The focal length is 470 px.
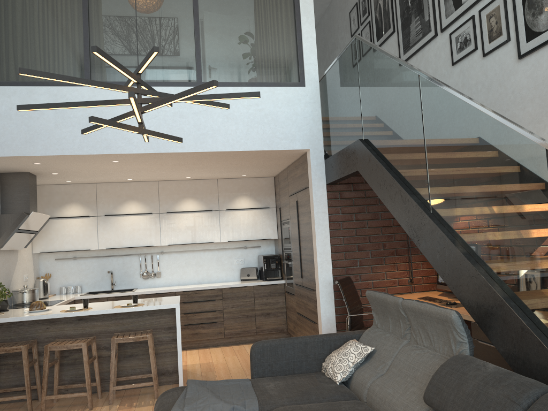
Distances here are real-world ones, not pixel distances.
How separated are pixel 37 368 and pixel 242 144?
3028mm

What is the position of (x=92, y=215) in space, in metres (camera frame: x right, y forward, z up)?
(-2.56, 6.70, -0.15)

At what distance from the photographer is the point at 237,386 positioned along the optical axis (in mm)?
3271

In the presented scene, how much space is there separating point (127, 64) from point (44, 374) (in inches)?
123

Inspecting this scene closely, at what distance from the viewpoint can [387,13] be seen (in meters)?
6.19

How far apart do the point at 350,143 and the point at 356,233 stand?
115 centimetres

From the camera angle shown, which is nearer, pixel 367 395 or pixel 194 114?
pixel 367 395

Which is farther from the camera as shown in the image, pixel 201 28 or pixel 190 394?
pixel 201 28

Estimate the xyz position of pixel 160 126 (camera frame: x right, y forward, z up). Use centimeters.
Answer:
(-117, 492, 82)

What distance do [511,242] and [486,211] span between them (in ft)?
0.81

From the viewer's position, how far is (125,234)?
6.76 meters

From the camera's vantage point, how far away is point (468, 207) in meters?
2.71

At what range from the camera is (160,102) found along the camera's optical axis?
7.32ft

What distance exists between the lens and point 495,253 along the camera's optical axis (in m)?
2.49

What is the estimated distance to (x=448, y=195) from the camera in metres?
2.90

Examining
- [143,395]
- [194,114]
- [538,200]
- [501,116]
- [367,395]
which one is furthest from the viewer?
[194,114]

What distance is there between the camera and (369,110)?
4043mm

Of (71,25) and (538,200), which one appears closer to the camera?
(538,200)

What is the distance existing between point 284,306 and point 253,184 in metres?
1.87

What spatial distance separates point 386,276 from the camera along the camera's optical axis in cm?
525

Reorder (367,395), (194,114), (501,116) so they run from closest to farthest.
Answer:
(501,116), (367,395), (194,114)

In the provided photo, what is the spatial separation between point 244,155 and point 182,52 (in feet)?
4.21

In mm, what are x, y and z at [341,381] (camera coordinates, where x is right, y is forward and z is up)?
(468, 3309, -1229)
